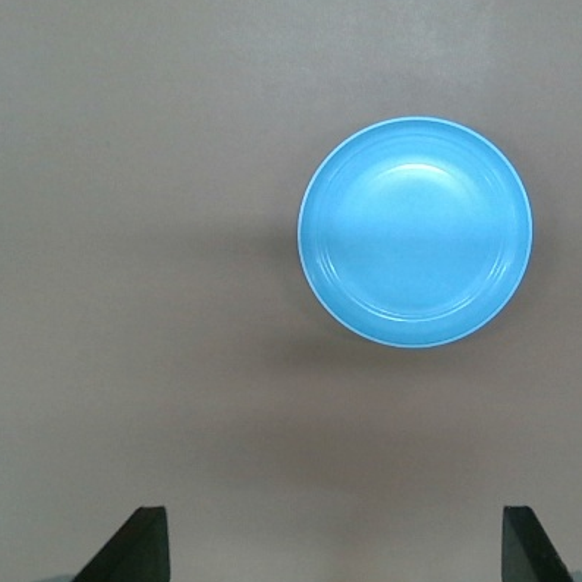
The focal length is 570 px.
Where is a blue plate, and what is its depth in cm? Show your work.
Location: (415, 213)
Opposite edges: (298, 232), (531, 232)
Apparent span = 531 - 298 = 233 px
Physical span ≈ 19.6 cm
Distance from the camera = focal length * physical span / apparent span = 570 * 19.6 / 233 = 47.9 cm
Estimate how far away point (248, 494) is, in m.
0.584
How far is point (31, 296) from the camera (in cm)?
52.3
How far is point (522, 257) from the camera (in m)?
0.483
